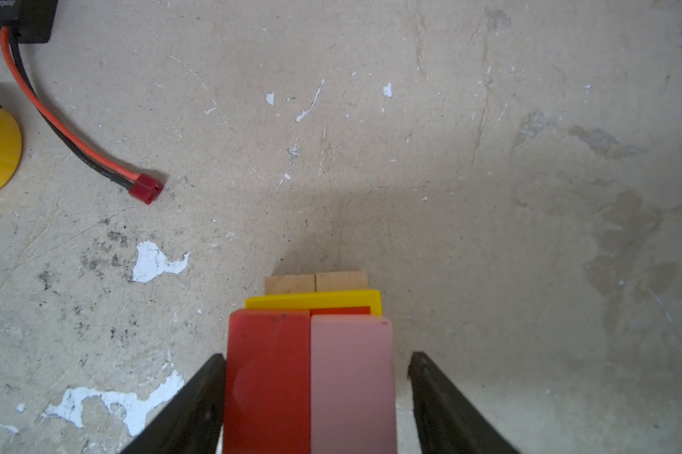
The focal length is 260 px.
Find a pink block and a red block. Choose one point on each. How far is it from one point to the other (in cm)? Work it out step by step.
Pink block: at (353, 392), depth ≈ 9.0 cm
Red block: at (267, 392), depth ≈ 9.0 cm
Gap in the image plane ≈ 2.9 cm
Depth gap = 9.0 - 9.0 = 0.0 cm
Total distance = √(gap in the image plane² + depth gap²) = √(2.9² + 0.0²) = 2.9 cm
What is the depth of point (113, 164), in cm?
14.9
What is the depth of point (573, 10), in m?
0.17
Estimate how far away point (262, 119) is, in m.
0.16
